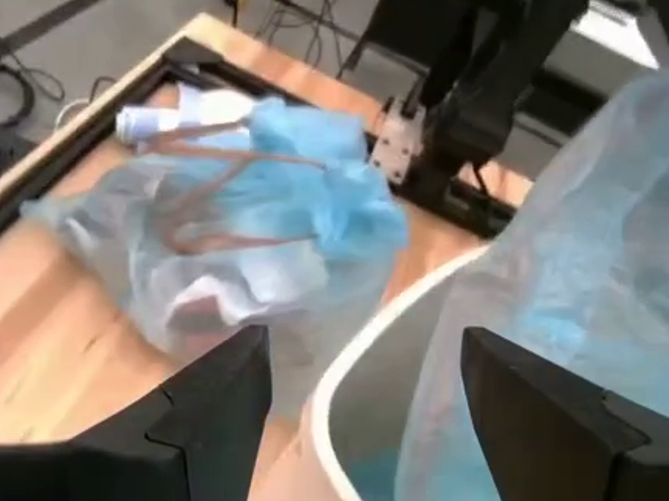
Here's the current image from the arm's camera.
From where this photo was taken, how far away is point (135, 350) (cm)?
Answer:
43.4 centimetres from the camera.
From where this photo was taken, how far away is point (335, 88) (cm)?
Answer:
77.0 centimetres from the camera.
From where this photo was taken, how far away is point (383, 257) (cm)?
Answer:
46.0 centimetres from the camera.
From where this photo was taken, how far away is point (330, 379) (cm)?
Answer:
15.7 centimetres from the camera.
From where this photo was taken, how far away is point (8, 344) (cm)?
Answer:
40.1 centimetres from the camera.
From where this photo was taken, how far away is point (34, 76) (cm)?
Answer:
174.3 centimetres from the camera.
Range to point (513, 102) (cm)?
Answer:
Point (513, 102) sits about 52.8 centimetres away.
